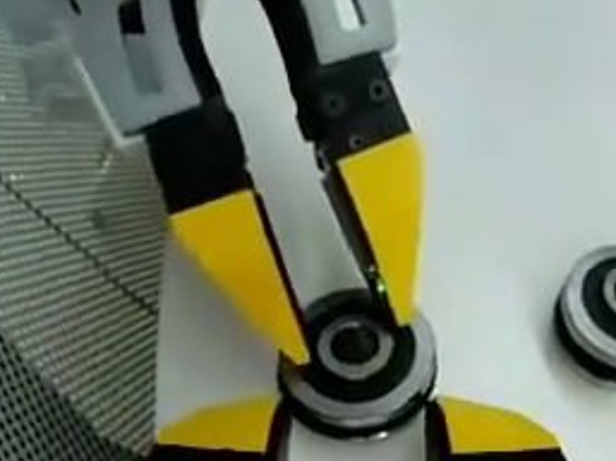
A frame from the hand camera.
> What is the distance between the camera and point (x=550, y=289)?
15 cm
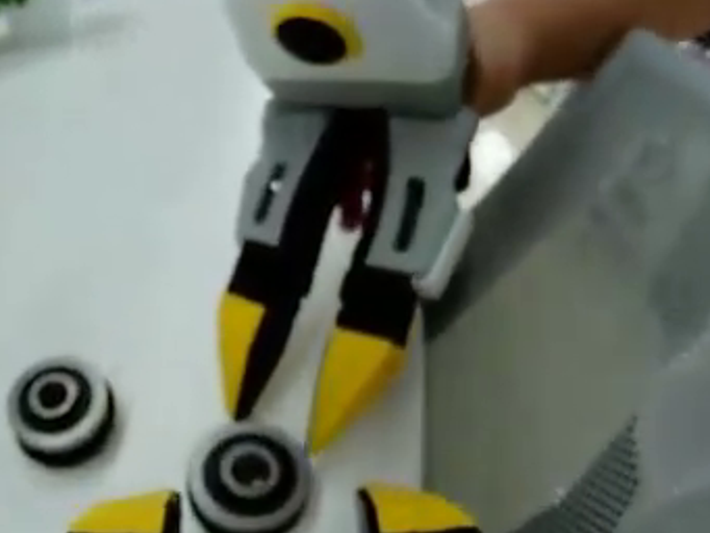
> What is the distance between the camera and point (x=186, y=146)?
32 cm
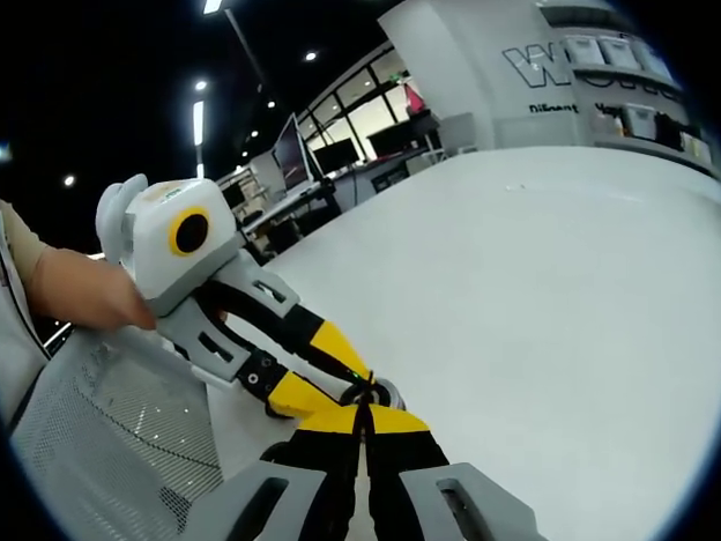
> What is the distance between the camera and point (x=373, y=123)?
327 cm
